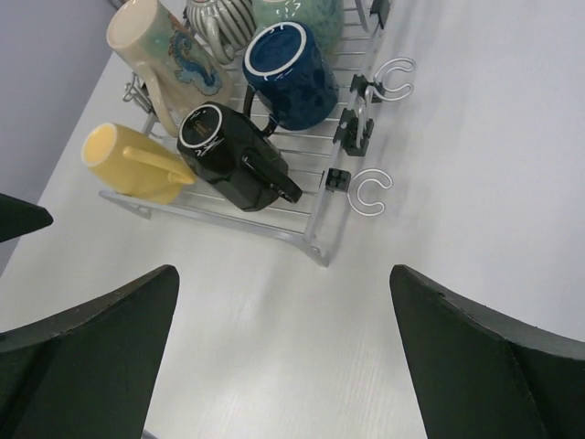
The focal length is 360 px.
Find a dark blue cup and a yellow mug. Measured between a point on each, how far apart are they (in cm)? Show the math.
Dark blue cup: at (288, 78), depth: about 35.8 cm
Yellow mug: at (137, 165), depth: about 40.7 cm
Difference in the image plane: about 19.0 cm
Depth difference = 40.7 - 35.8 = 4.9 cm
Total distance = sqrt(difference in the image plane^2 + depth difference^2) = sqrt(19.0^2 + 4.9^2) = 19.6 cm
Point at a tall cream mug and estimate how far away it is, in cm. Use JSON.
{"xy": [164, 69], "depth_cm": 41.2}
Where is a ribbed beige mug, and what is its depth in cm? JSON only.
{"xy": [219, 18], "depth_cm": 46.3}
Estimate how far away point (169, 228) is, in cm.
51.6
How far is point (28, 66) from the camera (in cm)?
66.8
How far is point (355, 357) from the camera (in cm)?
36.0
